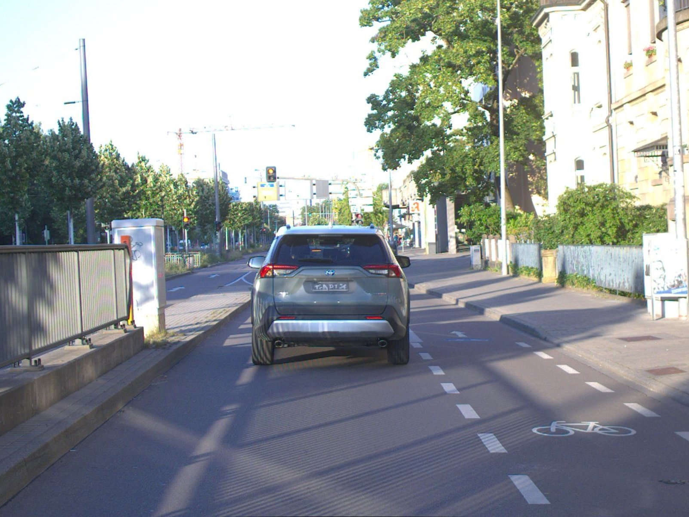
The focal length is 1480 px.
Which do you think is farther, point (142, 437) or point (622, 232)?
point (622, 232)

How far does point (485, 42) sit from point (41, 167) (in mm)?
23707

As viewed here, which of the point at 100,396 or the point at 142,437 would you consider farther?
the point at 100,396

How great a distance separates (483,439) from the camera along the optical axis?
1147 centimetres

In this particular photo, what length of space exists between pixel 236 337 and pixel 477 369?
276 inches

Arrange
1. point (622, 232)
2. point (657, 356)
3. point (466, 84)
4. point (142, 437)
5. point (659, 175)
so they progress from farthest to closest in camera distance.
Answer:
point (466, 84) → point (659, 175) → point (622, 232) → point (657, 356) → point (142, 437)

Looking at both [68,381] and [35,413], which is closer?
[35,413]

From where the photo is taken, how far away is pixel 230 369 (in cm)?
1769

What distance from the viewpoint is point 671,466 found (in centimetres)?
1008

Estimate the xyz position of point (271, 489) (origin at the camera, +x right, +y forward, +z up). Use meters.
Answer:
(-0.46, 9.17, -1.42)

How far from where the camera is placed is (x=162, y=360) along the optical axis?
1725 cm

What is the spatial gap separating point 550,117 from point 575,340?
45.0m

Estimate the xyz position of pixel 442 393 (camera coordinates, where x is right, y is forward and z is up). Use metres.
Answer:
(1.00, 14.97, -1.36)

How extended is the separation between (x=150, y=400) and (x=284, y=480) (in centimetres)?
488

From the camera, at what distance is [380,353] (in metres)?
16.6

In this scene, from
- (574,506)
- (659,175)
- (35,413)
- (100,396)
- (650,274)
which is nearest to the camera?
(574,506)

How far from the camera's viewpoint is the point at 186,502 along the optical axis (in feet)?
28.6

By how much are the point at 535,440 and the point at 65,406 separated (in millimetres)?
3820

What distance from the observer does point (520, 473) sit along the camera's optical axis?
9.81 metres

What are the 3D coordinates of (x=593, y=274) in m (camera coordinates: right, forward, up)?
(5.87, 34.81, -0.38)

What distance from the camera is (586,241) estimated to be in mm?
36602

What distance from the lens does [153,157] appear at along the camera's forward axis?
250ft

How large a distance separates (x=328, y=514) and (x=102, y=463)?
2.49 meters
